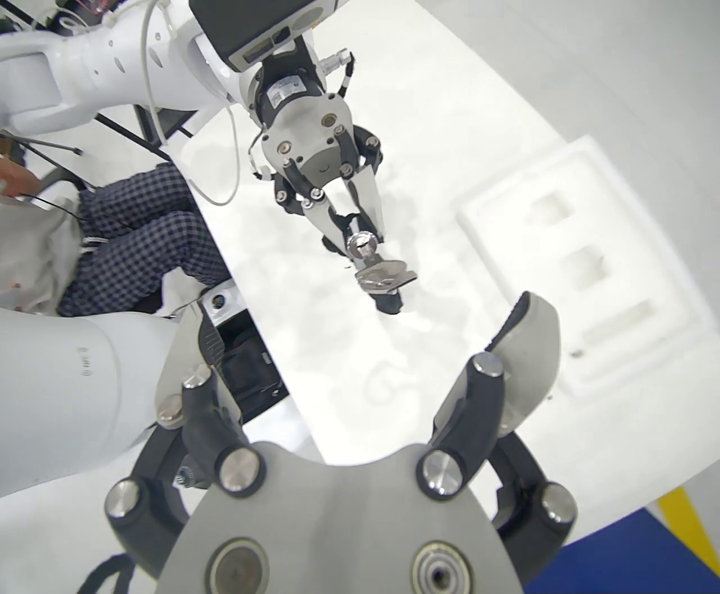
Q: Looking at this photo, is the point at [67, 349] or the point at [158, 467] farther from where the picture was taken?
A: the point at [67, 349]
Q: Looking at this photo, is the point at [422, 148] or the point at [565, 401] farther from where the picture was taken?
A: the point at [422, 148]
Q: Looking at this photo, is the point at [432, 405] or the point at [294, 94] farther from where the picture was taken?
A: the point at [432, 405]
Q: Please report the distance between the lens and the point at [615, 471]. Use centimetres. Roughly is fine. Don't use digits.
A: thirty-three centimetres
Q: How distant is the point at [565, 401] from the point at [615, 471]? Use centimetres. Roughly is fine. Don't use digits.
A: twelve centimetres
